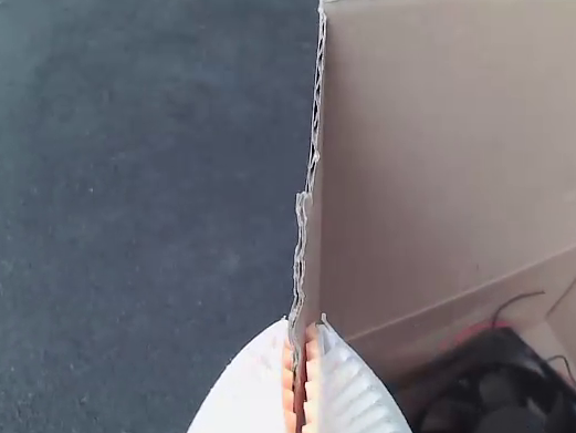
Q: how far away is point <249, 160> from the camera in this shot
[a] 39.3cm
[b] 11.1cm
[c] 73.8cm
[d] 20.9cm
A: a
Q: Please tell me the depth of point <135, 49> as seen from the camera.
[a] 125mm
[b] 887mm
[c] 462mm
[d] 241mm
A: c
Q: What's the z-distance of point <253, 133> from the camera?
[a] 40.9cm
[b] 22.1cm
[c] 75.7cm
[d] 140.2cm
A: a
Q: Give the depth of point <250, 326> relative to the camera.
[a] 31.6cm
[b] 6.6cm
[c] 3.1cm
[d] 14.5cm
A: a
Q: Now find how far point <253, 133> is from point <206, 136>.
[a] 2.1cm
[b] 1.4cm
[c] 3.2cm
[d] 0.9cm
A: c
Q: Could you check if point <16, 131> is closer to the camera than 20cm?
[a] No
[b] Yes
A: a
